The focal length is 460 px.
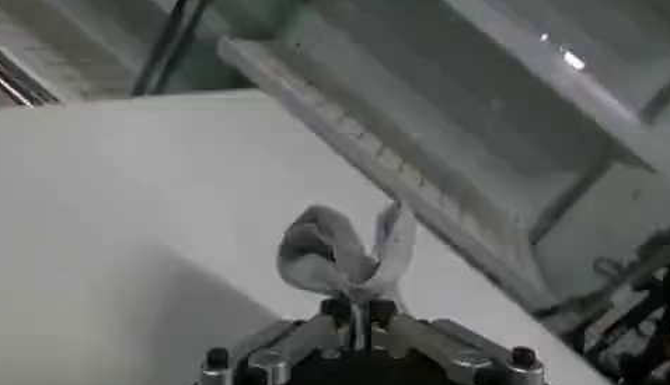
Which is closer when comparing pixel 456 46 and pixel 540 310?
pixel 540 310

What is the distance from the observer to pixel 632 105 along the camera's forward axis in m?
1.224

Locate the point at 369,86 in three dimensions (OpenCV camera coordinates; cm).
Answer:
(9.6, -30.1, 131.2)

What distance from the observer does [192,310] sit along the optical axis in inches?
10.77

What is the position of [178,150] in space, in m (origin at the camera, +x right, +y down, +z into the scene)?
(-0.136, -0.036, 0.399)

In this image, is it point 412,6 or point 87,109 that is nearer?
point 87,109

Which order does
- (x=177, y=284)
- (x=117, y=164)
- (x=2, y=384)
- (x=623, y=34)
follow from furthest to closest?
(x=623, y=34) > (x=117, y=164) > (x=177, y=284) > (x=2, y=384)

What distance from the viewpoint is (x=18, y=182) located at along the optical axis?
0.266 m

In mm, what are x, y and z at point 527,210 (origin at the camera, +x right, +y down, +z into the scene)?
(542, 51, 1309)

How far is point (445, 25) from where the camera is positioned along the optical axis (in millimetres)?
1225

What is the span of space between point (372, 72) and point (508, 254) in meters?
0.608

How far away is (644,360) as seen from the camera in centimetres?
98.8

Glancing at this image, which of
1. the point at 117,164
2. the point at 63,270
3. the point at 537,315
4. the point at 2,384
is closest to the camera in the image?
the point at 2,384

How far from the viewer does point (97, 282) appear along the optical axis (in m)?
0.247

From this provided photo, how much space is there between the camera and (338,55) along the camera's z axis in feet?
4.288

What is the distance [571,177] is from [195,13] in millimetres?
1027

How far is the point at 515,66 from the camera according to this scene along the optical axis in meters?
1.215

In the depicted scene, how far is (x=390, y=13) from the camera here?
49.06 inches

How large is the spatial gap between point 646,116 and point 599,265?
519 mm

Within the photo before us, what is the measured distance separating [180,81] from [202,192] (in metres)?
0.639

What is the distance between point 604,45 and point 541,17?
6.92 inches

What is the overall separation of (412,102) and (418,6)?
25.3cm

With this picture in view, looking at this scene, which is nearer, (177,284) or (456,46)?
(177,284)
